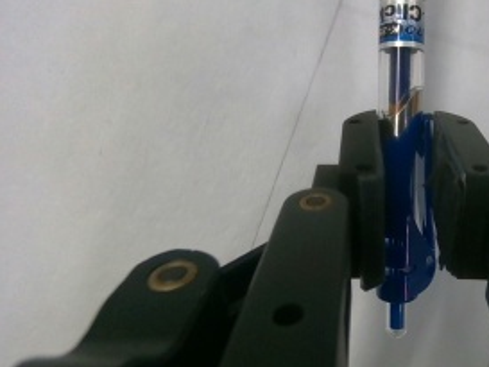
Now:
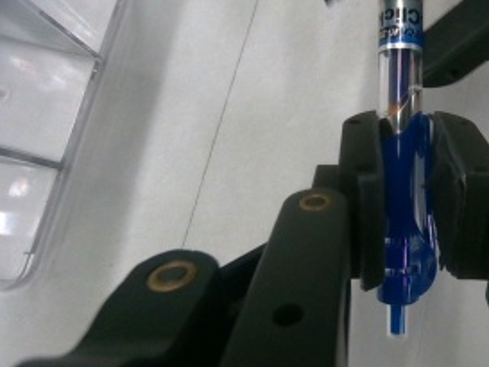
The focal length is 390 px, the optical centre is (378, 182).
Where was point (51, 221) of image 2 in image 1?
out of view
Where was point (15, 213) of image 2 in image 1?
out of view
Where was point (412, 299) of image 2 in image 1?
moved
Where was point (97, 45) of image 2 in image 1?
out of view
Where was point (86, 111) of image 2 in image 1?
out of view
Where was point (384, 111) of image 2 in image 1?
moved
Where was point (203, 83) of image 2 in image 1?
out of view
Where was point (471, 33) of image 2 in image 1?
moved
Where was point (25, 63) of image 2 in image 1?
out of view
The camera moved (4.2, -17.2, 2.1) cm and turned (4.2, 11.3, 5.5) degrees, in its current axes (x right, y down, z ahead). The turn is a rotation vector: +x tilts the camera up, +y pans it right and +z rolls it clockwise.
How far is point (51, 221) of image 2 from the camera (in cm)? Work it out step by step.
In image 1: out of view, so can't triangulate
Depth by eye: about 13.4 cm
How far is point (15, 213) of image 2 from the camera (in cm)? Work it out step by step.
In image 1: out of view, so can't triangulate
Depth by eye: about 13.3 cm
